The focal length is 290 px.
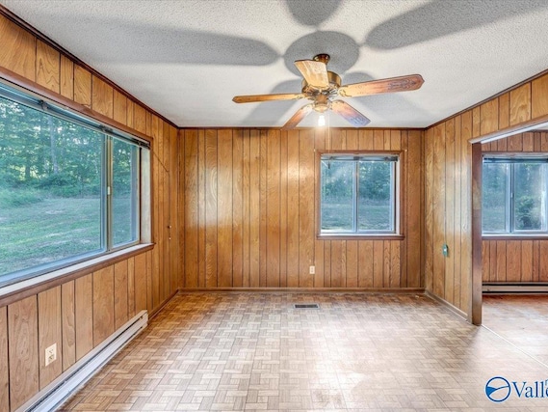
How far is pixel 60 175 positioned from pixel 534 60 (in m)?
3.62

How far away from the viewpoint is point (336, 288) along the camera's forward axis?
13.9ft

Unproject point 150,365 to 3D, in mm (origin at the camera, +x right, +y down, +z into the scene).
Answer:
(-1022, 1318, 2384)

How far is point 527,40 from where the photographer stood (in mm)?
1827

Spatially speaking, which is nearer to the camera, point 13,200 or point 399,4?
point 399,4

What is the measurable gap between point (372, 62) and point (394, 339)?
2.51 metres

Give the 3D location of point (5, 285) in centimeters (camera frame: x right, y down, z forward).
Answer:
(-155, 46, 167)

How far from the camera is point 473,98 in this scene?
9.62 ft

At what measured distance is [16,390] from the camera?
169 centimetres

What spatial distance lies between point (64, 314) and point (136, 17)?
6.58 ft

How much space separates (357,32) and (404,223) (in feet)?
10.4

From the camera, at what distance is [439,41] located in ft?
6.04

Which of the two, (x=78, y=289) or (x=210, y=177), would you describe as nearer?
(x=78, y=289)

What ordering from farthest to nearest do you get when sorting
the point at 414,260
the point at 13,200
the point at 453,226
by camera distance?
the point at 414,260 > the point at 453,226 > the point at 13,200

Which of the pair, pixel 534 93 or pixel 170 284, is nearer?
pixel 534 93

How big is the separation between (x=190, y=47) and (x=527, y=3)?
195 centimetres

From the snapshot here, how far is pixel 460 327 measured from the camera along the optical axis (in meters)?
3.07

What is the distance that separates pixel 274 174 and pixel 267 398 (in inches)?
114

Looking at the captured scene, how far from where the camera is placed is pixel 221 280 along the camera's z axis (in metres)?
4.27

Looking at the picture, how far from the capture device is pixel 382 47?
1923mm

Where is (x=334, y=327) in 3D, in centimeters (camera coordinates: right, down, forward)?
(65, 130, 306)

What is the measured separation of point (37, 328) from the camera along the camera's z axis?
5.98ft

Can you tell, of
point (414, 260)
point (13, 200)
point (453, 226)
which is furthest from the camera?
point (414, 260)
